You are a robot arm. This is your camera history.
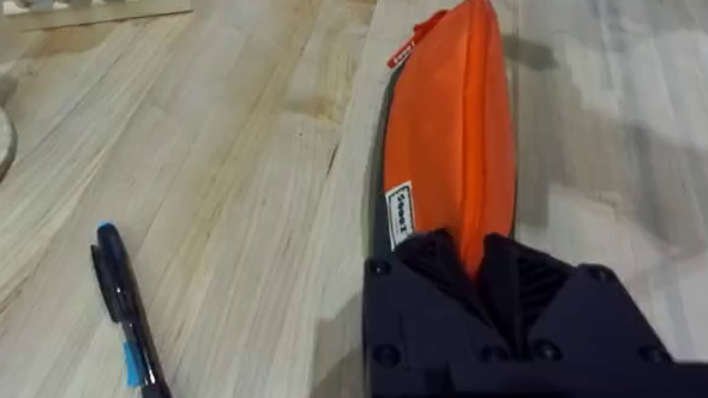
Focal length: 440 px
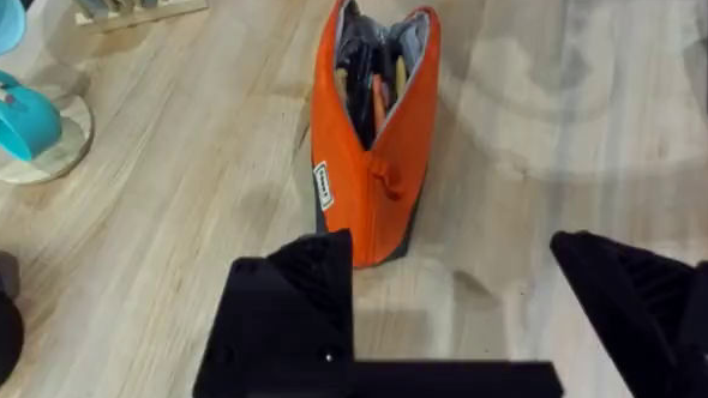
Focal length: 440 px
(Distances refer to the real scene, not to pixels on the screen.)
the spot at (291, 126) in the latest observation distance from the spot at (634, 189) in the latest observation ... 33 cm
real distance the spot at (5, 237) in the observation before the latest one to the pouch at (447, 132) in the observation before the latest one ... 24 cm
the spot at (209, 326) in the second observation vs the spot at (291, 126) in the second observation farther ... the spot at (291, 126) in the second observation
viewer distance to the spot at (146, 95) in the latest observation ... 42 cm
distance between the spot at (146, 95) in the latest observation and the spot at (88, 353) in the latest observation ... 24 cm
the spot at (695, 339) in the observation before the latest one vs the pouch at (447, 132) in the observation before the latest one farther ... the spot at (695, 339) in the observation before the latest one
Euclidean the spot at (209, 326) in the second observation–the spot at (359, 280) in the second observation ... 13 cm
